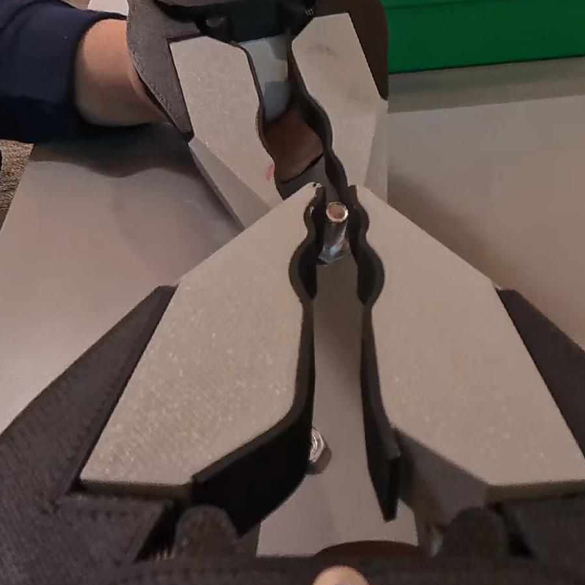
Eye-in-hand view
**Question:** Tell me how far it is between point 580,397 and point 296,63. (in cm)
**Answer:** 14.6 cm.

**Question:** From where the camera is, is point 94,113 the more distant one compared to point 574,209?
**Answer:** Yes.

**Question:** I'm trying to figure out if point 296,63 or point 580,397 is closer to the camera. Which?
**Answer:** Point 580,397.

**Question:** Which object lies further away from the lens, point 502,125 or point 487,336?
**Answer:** Point 502,125.

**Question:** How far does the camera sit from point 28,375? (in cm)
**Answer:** 23.9 cm.

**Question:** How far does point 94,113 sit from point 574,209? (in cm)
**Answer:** 28.1 cm.

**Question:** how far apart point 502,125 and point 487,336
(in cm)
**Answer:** 28.2 cm.

